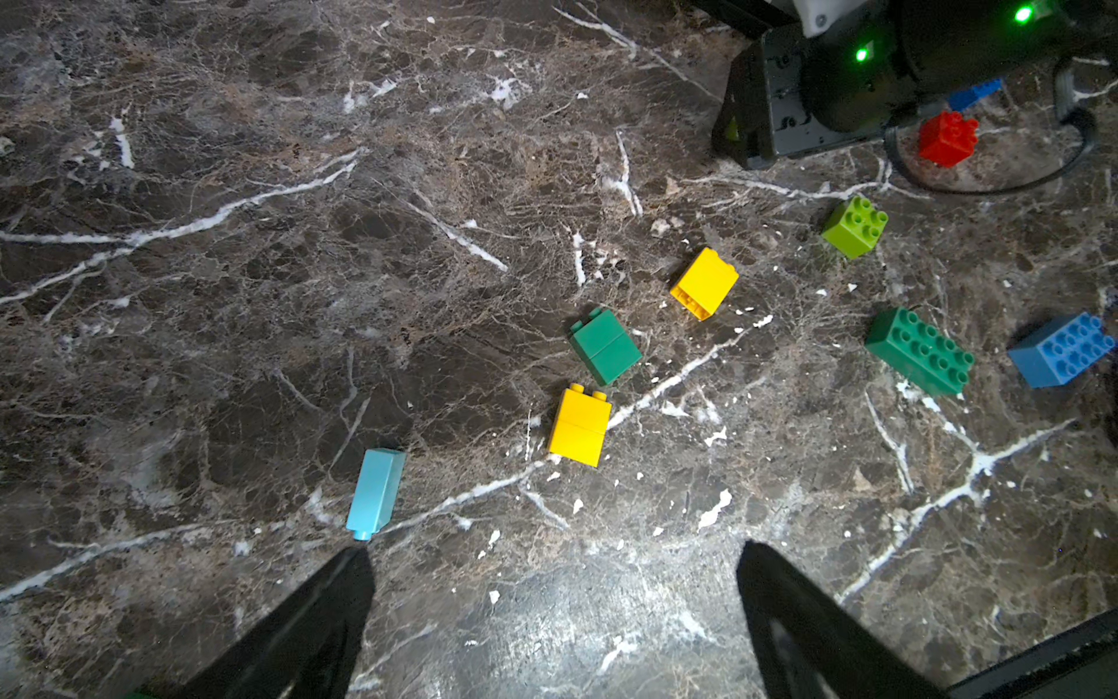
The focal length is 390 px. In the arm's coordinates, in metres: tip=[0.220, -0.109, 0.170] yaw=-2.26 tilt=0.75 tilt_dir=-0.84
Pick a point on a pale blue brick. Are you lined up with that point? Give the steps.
Pale blue brick: pixel (377, 490)
Going straight down, the gripper lands at: (514, 494)
Offset right in the picture ≈ -0.076 m
Offset up in the picture ≈ 0.005 m
Picture right, in the arm's axes = (cos(yaw), sin(yaw)) = (cos(-2.26), sin(-2.26)) = (-0.636, -0.772)
Picture up, in the arm's axes = (-sin(yaw), cos(yaw)) = (0.772, -0.636)
Move = offset right × picture right + offset up × picture up = -0.076 × (-0.636, -0.772) + 0.005 × (0.772, -0.636) = (0.052, 0.055) m
New position = tip + move = (0.220, -0.109) + (0.052, 0.055) = (0.272, -0.054) m
Length of the move = √(0.052² + 0.055²) = 0.076 m
Lined up (within 0.02 m)? 0.076 ≥ 0.02, so no
